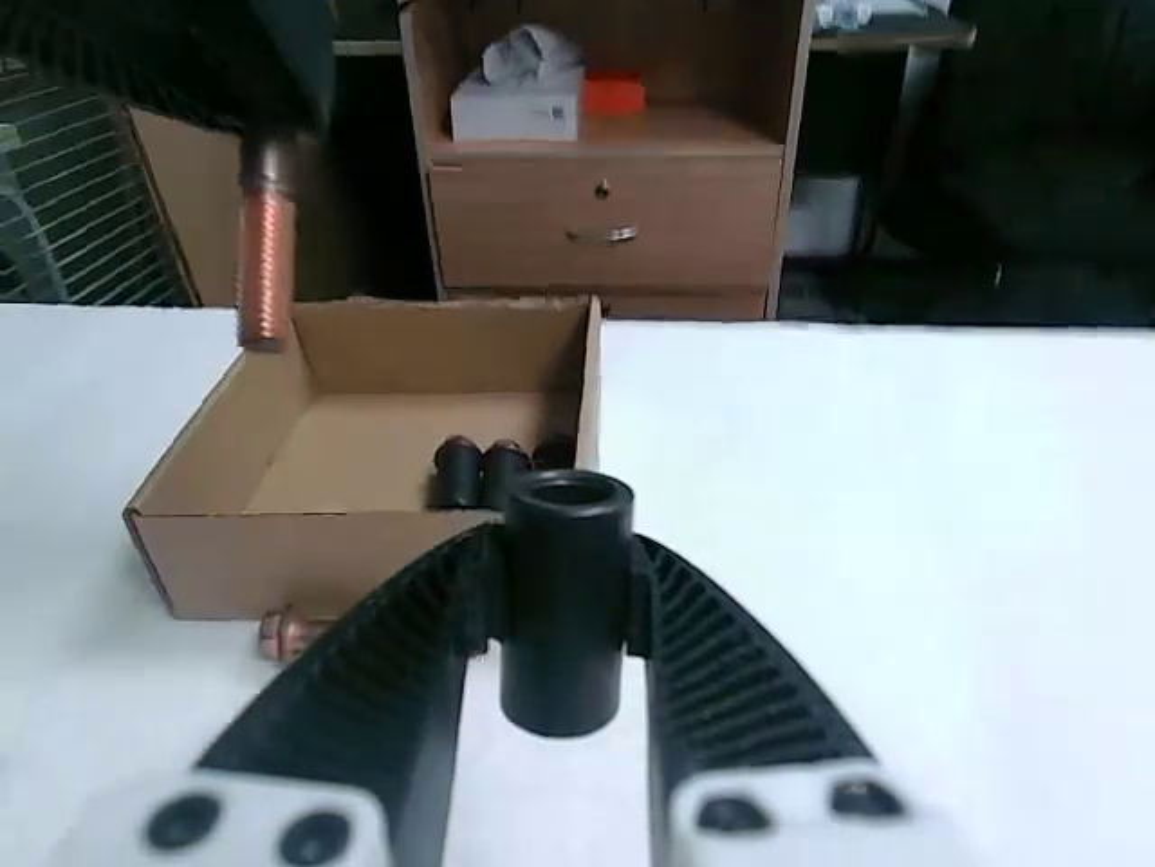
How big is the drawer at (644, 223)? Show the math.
Physical size ≈ 39.7 cm
Edges: (435, 223), (773, 223)
Apparent size = 773 - 435 = 338 px
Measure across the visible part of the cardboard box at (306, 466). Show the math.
Physical size ≈ 19.6 cm
Edges: (146, 559), (595, 300)
Apparent size = √((595 - 146)² + (559 - 300)²) = 518 px
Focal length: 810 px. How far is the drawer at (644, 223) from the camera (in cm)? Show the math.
Depth = focal length × physical size / apparent size = 810 × 39.7 / 338 = 95.1 cm
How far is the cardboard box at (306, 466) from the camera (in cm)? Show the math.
Depth = focal length × physical size / apparent size = 810 × 19.6 / 518 = 30.6 cm
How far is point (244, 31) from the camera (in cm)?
14.5
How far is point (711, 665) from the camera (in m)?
0.099
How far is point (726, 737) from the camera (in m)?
0.086
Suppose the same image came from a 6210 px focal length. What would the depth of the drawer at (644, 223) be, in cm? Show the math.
Depth = focal length × physical size / apparent size = 6210 × 39.7 / 338 = 729.4 cm
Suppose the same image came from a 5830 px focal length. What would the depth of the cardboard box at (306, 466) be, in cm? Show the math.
Depth = focal length × physical size / apparent size = 5830 × 19.6 / 518 = 220.6 cm
